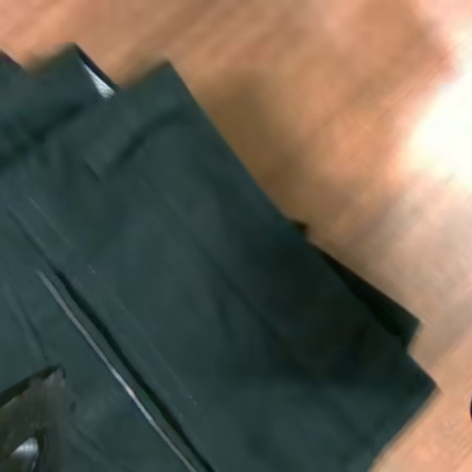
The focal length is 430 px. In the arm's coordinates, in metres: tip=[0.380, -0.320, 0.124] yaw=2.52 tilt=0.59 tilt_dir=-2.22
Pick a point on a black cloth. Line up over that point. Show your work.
Black cloth: at (55, 201)
Where the gripper would land: (268, 336)
Error right in the image ≈ -0.112 m
Error up in the image ≈ 0.069 m
Image right, in the arm's axes = (cos(yaw), sin(yaw)) = (cos(2.52), sin(2.52)) = (-0.813, 0.582)
Image up, in the arm's axes = (-sin(yaw), cos(yaw)) = (-0.582, -0.813)
Move = error right × image right + error up × image up = -0.112 × (-0.813, 0.582) + 0.069 × (-0.582, -0.813) = (0.051, -0.121) m
Goal = tip + move = (0.380, -0.320) + (0.051, -0.121) = (0.431, -0.441) m
Length of the move = √(0.051² + (-0.121)²) = 0.131 m
Lined up before moving (within 0.02 m)? 0.131 ≥ 0.02, so no
